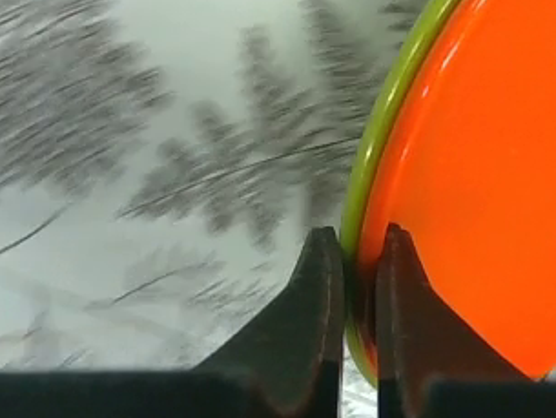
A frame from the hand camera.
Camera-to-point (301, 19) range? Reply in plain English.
Along the camera's viewing axis, point (301, 19) is 16cm out.

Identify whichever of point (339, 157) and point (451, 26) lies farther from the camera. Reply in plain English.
Seen from the camera, of point (339, 157) and point (451, 26) the further one is point (339, 157).

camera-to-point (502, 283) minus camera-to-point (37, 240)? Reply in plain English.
Along the optical axis, point (502, 283) is offset behind point (37, 240) by 3cm.

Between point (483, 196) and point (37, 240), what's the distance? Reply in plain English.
The Euclidean distance from point (483, 196) to point (37, 240) measures 11cm.

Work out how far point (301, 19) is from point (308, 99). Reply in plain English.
Point (308, 99) lies at a distance from point (301, 19) of about 2cm.

